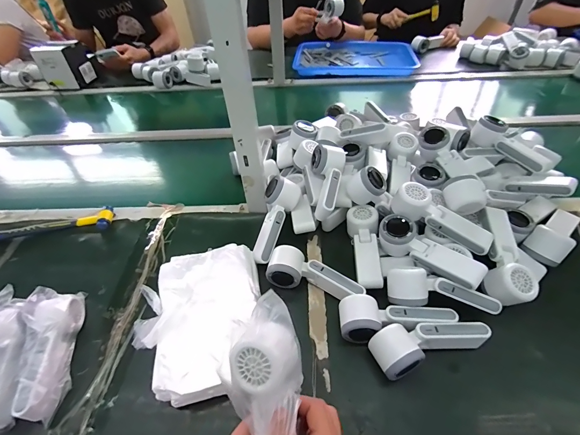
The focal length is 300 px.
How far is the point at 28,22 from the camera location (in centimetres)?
146.1

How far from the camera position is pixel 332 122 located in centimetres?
79.5

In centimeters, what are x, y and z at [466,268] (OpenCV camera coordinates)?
(26.4, 7.6, 45.3)

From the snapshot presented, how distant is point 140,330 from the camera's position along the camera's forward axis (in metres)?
0.481

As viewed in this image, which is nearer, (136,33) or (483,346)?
(483,346)

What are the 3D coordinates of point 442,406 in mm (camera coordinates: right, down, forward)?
(198, 246, 396)

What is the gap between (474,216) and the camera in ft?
1.817

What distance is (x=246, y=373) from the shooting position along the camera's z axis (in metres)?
0.293

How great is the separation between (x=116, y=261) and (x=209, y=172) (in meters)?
1.606

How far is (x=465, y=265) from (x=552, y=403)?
0.201m

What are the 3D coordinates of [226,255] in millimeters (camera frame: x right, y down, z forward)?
(-109, 66, 519)

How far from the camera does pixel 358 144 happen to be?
2.143 ft

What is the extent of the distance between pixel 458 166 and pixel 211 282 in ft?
1.651

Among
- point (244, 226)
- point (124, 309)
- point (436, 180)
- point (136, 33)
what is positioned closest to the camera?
point (124, 309)

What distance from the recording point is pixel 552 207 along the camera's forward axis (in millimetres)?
591

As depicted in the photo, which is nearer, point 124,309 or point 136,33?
point 124,309

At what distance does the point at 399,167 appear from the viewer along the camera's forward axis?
63.6cm

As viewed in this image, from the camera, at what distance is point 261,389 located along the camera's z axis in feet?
0.941

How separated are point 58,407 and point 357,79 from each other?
1.219 meters

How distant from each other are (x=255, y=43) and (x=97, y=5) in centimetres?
74.0

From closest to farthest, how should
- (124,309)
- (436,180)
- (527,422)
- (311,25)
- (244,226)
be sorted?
(527,422)
(124,309)
(436,180)
(244,226)
(311,25)

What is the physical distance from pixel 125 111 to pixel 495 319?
5.053 ft

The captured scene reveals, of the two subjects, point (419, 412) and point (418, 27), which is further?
point (418, 27)
